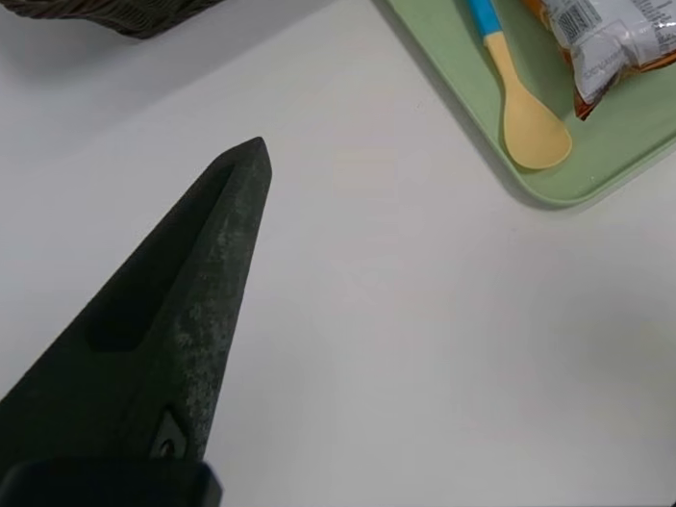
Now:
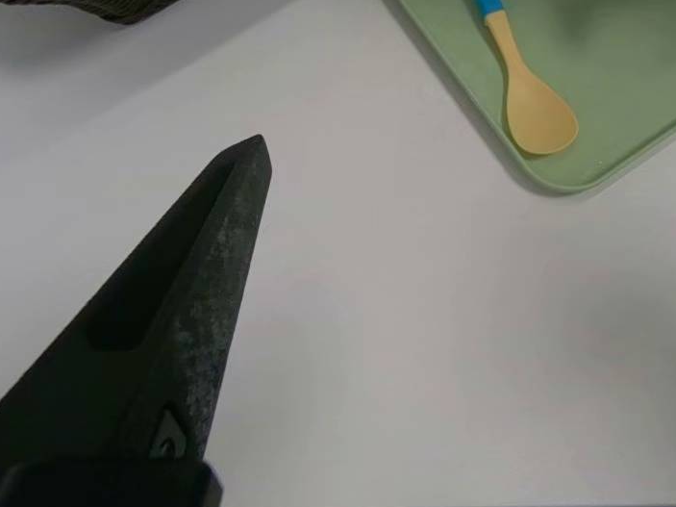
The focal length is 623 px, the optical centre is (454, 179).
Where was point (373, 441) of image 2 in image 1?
[369, 442]
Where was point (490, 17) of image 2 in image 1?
[489, 38]
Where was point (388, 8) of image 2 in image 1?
[392, 27]
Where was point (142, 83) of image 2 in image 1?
[155, 95]
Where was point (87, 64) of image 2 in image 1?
[103, 76]
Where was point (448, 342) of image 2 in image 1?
[443, 348]
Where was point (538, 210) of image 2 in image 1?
[532, 222]
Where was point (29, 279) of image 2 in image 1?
[41, 281]
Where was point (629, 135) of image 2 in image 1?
[620, 152]
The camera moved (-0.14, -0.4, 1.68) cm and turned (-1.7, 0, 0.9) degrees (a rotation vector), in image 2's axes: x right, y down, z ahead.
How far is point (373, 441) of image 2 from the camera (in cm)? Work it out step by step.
In image 1: (369, 442)
Lens distortion: small
Without the rotation = (369, 442) rotated by (1.7, 0, -0.9) degrees = (374, 422)
Disparity in y = 422 - 441 = -19 px
Pixels from centre = 422 - 179 = 243 px
Depth = (focal length * move down - pixels from centre * move ahead) / disparity = (623 * (-0.4) - 243 * 1.68) / (-19) = (-249.2 - 408.24) / (-19) = -657.44 / (-19) = 34.6 cm
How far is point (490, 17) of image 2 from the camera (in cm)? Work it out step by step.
In image 1: (489, 38)
Lens distortion: small
Without the rotation = (489, 38) rotated by (1.7, 0, -0.9) degrees = (487, 18)
Disparity in x = 487 - 490 = -3 px, too small to triangulate
Depth ≈ 40.2 cm
